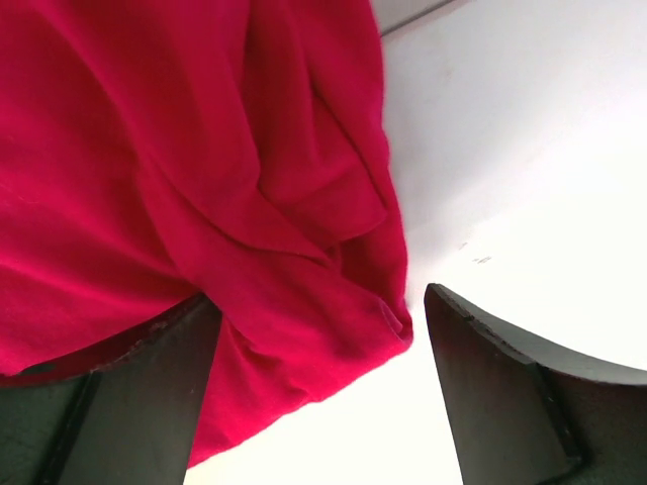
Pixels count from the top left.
[INFO] 3D dist the point at <572, 412> to the point at <45, 272>: 14.9cm
[INFO] the point at <45, 272> depth from viewpoint: 12.9cm
[INFO] larger camera distance the point at <606, 248> or the point at <295, 254>: the point at <606, 248>
[INFO] the point at <572, 412> z-depth: 6.1cm
[INFO] distance camera to the point at <43, 328>: 14.1cm
